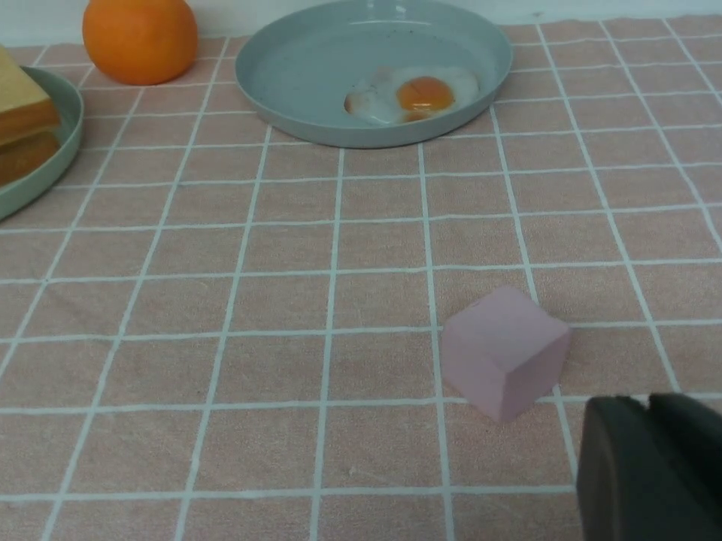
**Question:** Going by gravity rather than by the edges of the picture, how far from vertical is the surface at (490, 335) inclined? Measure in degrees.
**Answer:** 89

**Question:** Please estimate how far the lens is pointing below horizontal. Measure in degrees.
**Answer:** 43

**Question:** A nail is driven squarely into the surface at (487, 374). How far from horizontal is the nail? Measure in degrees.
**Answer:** 0

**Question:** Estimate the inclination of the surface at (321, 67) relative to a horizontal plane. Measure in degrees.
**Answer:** 1

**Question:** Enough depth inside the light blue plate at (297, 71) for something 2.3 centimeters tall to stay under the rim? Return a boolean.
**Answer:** False

